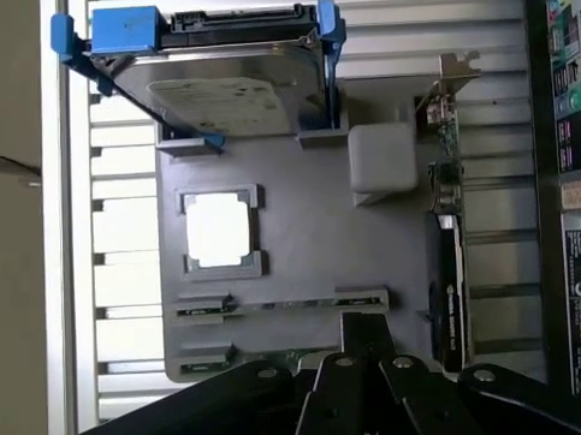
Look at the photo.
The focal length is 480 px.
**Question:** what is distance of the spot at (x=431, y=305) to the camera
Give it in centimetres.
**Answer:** 29.4 centimetres

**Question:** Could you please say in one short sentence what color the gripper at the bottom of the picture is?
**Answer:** The gripper is black.

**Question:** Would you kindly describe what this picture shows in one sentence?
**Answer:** A robot gripper is positioned over a gray holder carrying several computer parts, including a chip and a hard drive in a blue bracket, on a slatted metallic surface.

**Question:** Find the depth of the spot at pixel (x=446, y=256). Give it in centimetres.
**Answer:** 25.8 centimetres

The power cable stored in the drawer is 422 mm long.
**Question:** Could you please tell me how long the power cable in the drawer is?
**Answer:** 422 mm

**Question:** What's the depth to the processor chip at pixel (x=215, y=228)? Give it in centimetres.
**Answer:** 32.9 centimetres

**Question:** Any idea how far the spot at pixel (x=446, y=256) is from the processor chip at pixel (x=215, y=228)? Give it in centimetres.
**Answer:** 15.6 centimetres

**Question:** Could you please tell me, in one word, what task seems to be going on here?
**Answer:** Assembly

